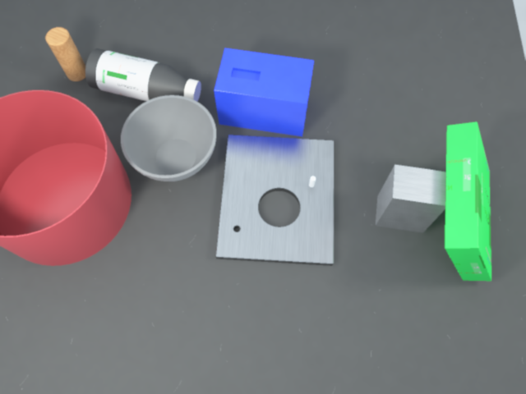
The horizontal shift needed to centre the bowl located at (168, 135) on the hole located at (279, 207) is 0.15 m.
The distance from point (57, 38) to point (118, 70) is 0.08 m.
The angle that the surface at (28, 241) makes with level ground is 89 deg.
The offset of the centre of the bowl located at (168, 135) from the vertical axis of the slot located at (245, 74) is 0.12 m.
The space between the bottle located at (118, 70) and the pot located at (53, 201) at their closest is 0.07 m.
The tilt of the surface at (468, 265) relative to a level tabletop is 90 deg.
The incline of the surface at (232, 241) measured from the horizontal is 0 deg.
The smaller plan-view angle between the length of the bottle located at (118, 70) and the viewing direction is 75 deg.
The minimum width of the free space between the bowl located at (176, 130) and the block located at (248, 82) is 0.02 m.
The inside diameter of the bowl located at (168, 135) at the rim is 0.11 m.
